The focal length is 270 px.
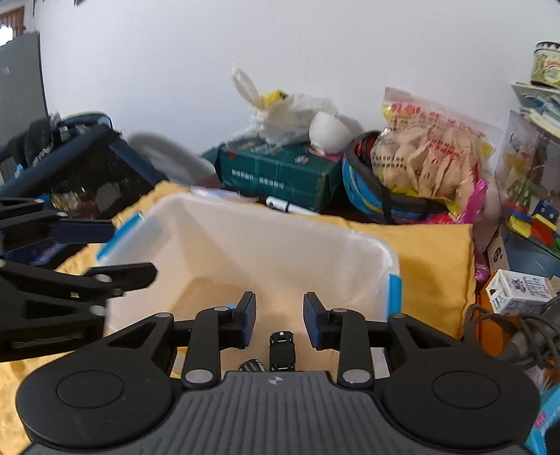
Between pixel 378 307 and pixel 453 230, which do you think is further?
pixel 453 230

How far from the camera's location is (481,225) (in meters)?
0.422

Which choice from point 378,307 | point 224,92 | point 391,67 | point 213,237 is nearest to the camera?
point 378,307

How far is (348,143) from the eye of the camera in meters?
0.520

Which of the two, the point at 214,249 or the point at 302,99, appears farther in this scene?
the point at 302,99

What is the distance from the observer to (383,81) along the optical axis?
0.484 meters

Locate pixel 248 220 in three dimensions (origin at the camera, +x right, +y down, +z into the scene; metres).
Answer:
(-0.034, -0.008, 0.284)

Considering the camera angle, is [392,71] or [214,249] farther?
[392,71]

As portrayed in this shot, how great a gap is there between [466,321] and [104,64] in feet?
4.530

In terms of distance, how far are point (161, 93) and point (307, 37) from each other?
555 mm

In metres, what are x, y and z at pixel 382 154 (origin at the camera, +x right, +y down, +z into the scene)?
(0.174, -0.125, 0.422)

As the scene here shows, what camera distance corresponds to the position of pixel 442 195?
1.278ft

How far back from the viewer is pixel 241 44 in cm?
57.7

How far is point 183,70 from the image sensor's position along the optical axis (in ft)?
2.289

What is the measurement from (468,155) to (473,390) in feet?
1.447

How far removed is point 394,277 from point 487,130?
0.475m

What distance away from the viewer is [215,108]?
734 millimetres

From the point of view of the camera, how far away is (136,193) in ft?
2.857

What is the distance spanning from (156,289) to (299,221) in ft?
0.615

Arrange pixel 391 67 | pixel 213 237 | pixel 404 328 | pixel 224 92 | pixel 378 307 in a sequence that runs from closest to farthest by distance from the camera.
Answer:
pixel 404 328, pixel 378 307, pixel 213 237, pixel 391 67, pixel 224 92

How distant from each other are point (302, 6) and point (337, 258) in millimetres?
567

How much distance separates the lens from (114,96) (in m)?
0.907

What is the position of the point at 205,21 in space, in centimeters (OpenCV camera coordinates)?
(-20.8, -58.2, 56.8)
